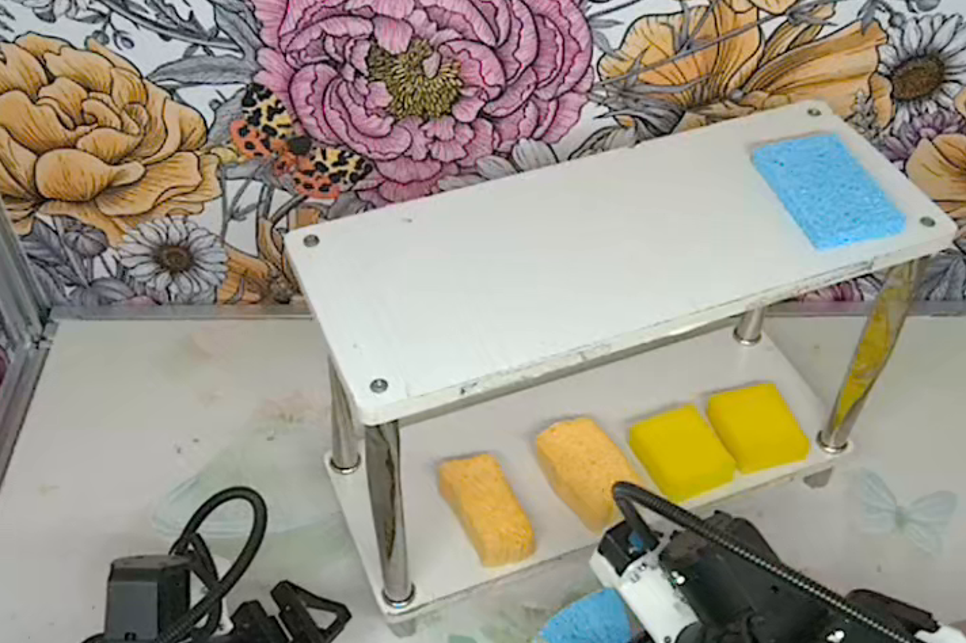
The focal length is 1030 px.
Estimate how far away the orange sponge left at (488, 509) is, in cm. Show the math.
Endpoints: (457, 453), (519, 565)
Actual size ≈ 12.3 cm
Size in the image = sqrt((519 - 457)^2 + (565 - 453)^2) = 128 px
Distance = focal length * actual size / size in the image = 1030 * 12.3 / 128 = 99.0 cm
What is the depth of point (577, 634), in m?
0.848
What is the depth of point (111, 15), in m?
0.999
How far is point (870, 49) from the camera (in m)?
1.032
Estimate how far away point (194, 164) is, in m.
1.132
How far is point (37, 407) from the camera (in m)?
1.157
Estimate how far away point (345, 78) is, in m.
1.048
